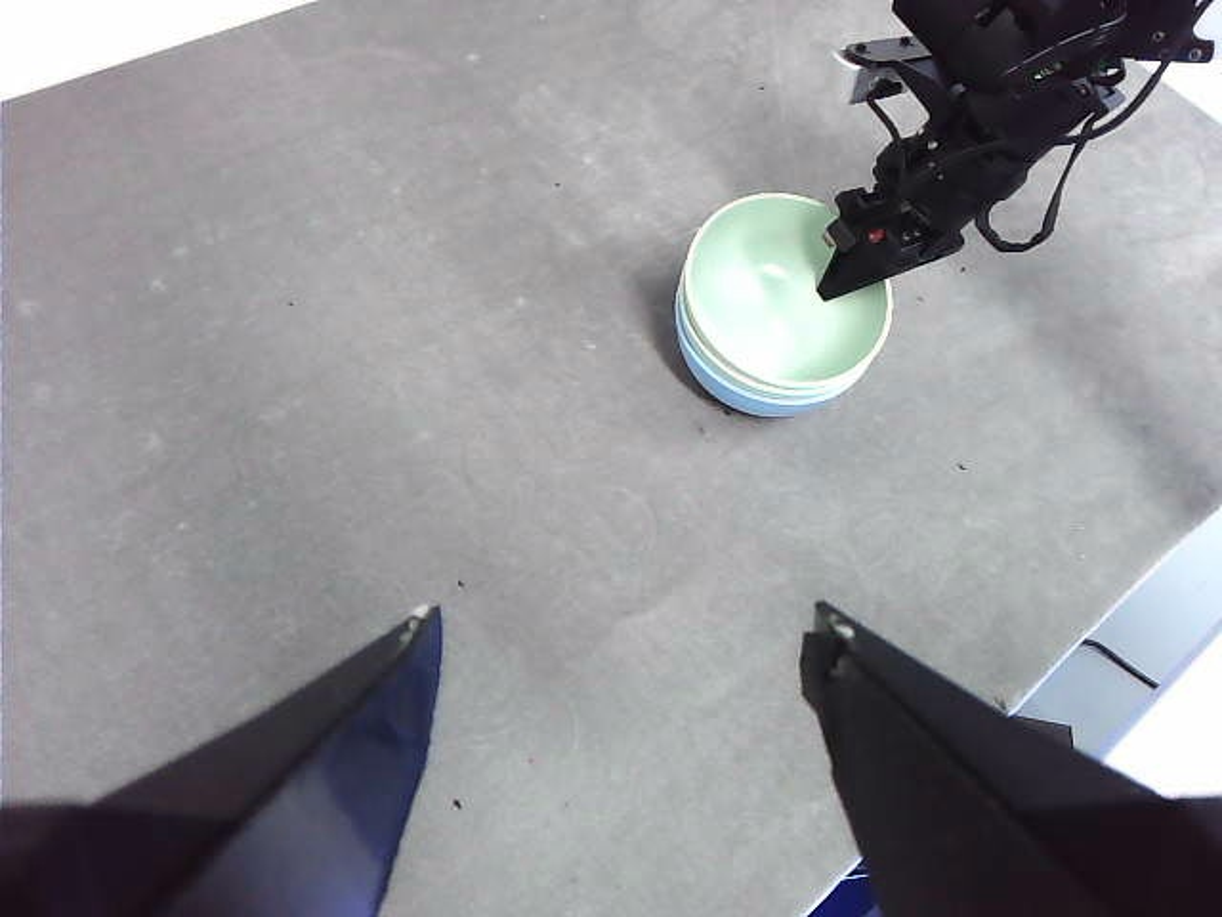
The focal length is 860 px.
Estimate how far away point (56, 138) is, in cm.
65.8
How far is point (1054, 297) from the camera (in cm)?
70.6
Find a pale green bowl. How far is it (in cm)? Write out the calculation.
Position in the image: (760, 319)
Edge pixels: (714, 214), (848, 384)
Apparent size = sqrt((848 - 714)^2 + (384 - 214)^2) = 216 px
True size: about 14.7 cm
Depth = focal length * true size / apparent size = 860 * 14.7 / 216 = 58.5 cm
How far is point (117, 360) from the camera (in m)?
0.569
